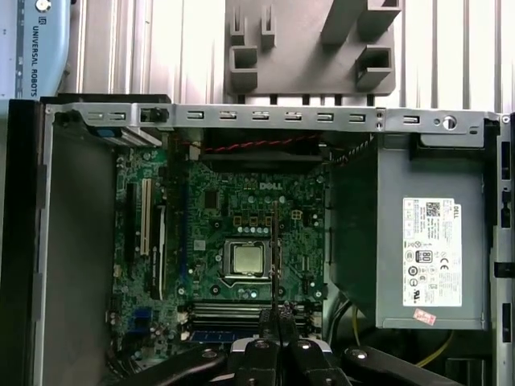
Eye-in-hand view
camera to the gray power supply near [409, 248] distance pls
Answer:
22.8 centimeters
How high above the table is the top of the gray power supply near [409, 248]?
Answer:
14.9 centimeters
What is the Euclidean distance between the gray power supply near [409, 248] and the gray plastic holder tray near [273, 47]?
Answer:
28.4 centimeters
